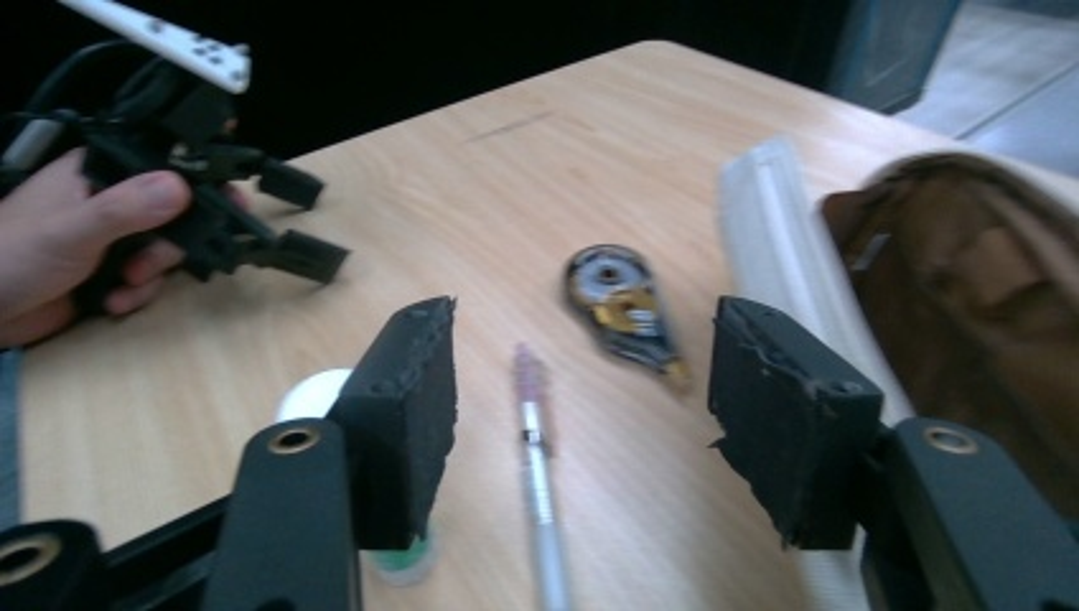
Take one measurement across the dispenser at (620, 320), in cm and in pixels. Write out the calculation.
Real span ≈ 3.6 cm
Opposite edges: (596, 330), (660, 306)
Span in pixels = √((660 − 596)² + (330 − 306)²) = 68 px
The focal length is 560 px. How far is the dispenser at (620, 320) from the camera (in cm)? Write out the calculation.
Distance from the camera = focal length × real span / span in pixels = 560 × 3.6 / 68 = 29.6 cm
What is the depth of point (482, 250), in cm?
34.4
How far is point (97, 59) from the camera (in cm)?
27.9
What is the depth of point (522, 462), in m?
0.238
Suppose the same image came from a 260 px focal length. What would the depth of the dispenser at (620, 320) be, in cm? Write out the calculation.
Distance from the camera = focal length × real span / span in pixels = 260 × 3.6 / 68 = 13.8 cm
